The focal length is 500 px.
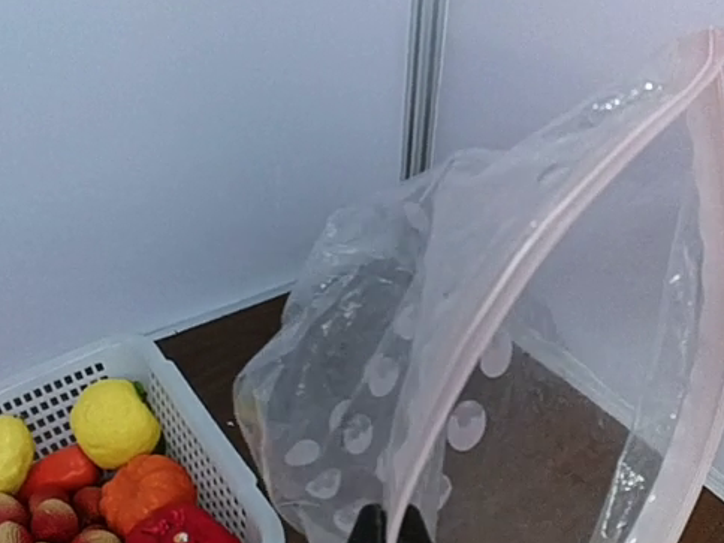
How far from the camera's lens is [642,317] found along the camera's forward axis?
1.535ft

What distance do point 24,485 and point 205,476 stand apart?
169 millimetres

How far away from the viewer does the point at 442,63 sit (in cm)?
61.3

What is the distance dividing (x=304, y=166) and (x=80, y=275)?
11.80 inches

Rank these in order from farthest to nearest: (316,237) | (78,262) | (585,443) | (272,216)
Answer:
1. (316,237)
2. (272,216)
3. (78,262)
4. (585,443)

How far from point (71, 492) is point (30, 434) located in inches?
2.32

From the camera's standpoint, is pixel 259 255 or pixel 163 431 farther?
pixel 259 255

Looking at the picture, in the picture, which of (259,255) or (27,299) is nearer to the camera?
(27,299)

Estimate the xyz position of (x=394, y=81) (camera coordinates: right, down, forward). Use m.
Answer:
(0.041, -0.249, 0.629)

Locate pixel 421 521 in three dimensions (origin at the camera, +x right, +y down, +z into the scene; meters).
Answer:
(0.010, 0.045, 0.083)

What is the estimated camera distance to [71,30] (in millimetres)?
386

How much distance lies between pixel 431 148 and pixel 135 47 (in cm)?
41.2

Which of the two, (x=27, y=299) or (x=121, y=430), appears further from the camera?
(x=27, y=299)

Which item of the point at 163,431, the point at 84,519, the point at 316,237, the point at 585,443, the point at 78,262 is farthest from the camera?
the point at 316,237

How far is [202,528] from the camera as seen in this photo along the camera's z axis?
285 mm

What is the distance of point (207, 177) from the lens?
54.6 cm

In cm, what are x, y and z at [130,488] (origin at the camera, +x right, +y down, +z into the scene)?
(-17.4, 16.2, 32.8)

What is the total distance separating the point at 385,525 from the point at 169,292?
556mm

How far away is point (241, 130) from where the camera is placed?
0.544m

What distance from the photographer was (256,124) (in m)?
0.552

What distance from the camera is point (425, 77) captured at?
62.5cm

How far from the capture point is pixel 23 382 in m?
0.360

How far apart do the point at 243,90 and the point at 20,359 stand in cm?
40.7
